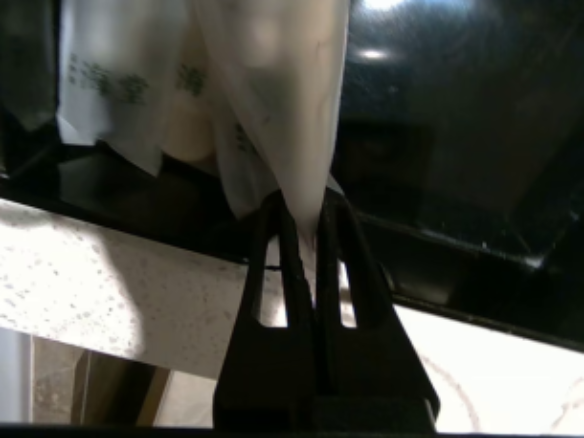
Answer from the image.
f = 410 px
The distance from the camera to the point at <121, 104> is 4.7 inches.
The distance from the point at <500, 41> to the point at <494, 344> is 5.6 inches.
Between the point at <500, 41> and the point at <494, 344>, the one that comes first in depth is the point at <500, 41>.
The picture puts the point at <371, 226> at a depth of 6.8 inches.
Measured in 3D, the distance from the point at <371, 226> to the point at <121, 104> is 4.2 inches.
